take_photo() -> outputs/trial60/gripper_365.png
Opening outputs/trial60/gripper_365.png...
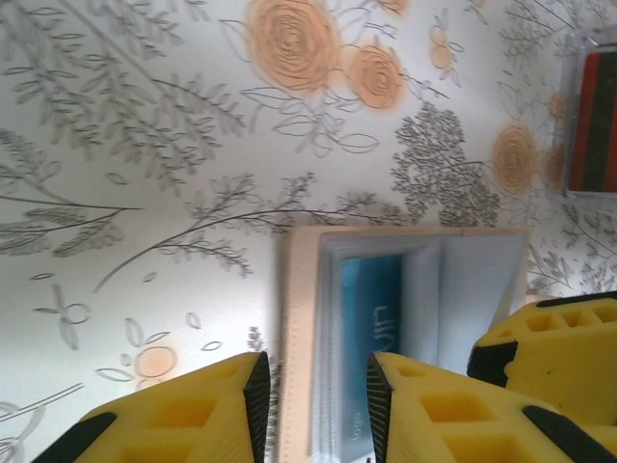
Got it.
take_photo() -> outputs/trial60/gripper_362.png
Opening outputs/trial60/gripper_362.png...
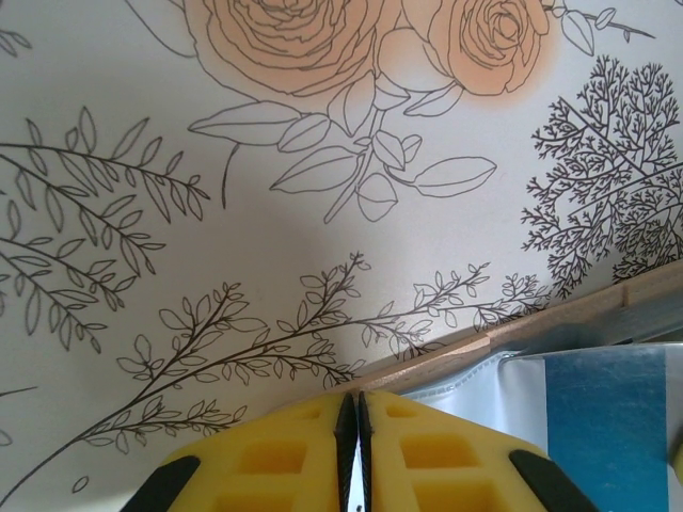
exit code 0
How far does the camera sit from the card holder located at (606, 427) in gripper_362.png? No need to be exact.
It's 101 mm away.
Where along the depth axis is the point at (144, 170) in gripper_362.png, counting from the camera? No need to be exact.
I'd say 71 mm.
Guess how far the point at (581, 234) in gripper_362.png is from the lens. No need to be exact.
The depth is 107 mm.
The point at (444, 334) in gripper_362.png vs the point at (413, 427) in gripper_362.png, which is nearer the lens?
Going with the point at (413, 427) in gripper_362.png.
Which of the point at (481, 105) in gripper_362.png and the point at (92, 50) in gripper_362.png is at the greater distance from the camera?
The farther one is the point at (481, 105) in gripper_362.png.
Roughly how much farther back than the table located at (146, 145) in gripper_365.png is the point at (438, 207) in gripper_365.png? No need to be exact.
It's 67 mm deeper.
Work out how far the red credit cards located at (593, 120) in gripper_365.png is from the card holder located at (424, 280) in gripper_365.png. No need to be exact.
About 155 mm.
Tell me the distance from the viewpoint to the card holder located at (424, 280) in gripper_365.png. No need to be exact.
Its depth is about 178 mm.
